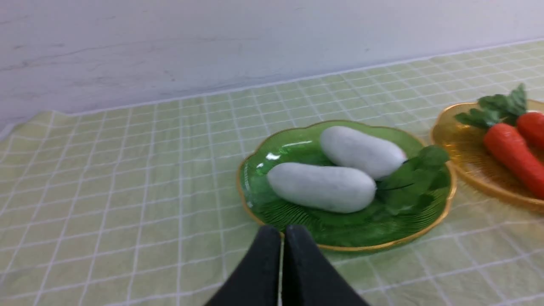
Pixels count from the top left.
Query: A curtain drawn sideways across the camera's view hides the carrot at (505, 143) sooner than the radish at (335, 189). Was it drawn from the right or left?
Result: Right.
Query: If the radish is dragged toward the carrot, which side of the radish trails, left or right?
Result: Left.
